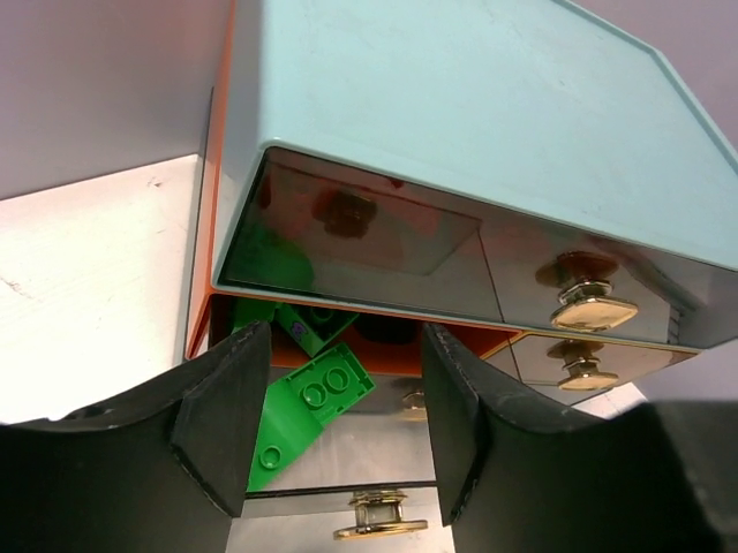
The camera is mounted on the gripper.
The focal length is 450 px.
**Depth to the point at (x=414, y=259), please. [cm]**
Around 17.4cm.

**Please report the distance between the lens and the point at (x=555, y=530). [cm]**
Around 5.4cm.

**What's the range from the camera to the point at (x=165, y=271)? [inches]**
Around 13.4in.

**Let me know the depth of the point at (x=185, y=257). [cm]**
Around 35.3cm.

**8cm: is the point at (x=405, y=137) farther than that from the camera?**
Yes.

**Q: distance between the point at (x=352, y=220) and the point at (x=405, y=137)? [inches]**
Around 1.3in.

